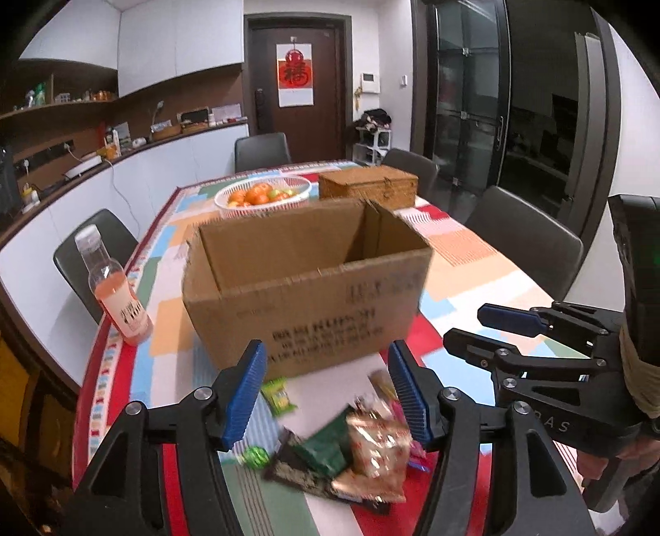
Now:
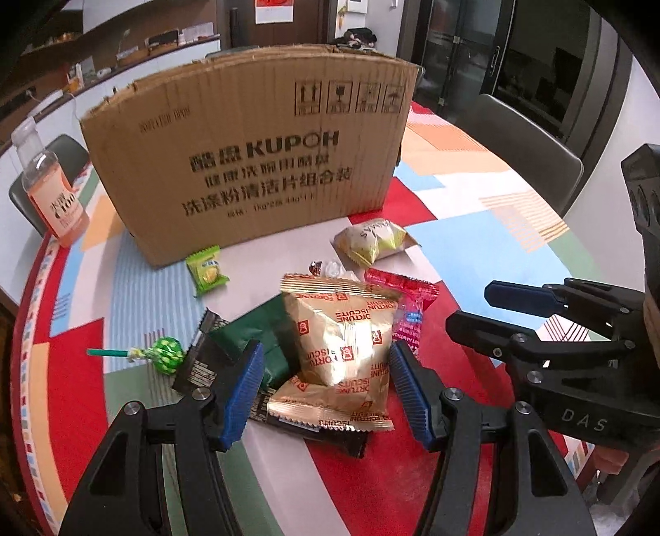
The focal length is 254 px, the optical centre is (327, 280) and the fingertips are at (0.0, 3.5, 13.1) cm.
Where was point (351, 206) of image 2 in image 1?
[382, 347]
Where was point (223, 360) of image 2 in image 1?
[301, 462]
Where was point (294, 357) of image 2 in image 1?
[350, 459]
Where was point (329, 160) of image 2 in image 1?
[368, 325]
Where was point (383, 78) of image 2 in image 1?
[408, 269]
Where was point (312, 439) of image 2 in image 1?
[356, 506]
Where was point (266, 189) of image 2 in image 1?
[324, 347]
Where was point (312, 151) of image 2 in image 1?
[356, 322]
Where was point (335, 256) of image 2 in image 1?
[371, 387]
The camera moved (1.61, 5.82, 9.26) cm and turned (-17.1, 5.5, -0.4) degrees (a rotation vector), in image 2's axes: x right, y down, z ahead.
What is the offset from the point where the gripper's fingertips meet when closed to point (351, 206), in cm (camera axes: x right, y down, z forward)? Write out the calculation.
Match in image 1: (382, 347)
Lens distortion: too large to triangulate
Depth by eye ≈ 23.0 cm
Right of the camera ≈ 2.3 cm
Down from the camera ≈ -6.9 cm
From the fingertips = (right, down, depth) - fingertips = (2.3, -6.9, 23.0) - (0.0, 3.5, 13.1) = (2.3, -10.4, 9.9) cm
Between the fingers? no
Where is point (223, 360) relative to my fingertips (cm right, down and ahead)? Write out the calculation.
Match in image 1: (301, 462)
Lens distortion: large, but it has little effect on this depth
Without the rotation = (301, 462) rotated by (17.1, -5.5, 0.4) degrees = (281, 366)
Disparity in x = 281 - 223 = 58 px
Pixels from centre = 281 - 327 = -46 px
Depth = (focal length × move right - pixels from centre × move ahead) / disparity = (254 × 1.61 - (-46) × 9.26) / 58 = (408.94 - (-425.96)) / 58 = 834.9 / 58 = 14.4 cm
Right of the camera ≈ -6.5 cm
Down from the camera ≈ 5.0 cm
From the fingertips = (right, down, depth) - fingertips = (-6.5, 5.0, 14.4) - (0.0, 3.5, 13.1) = (-6.5, 1.5, 1.3) cm
Between the fingers? no
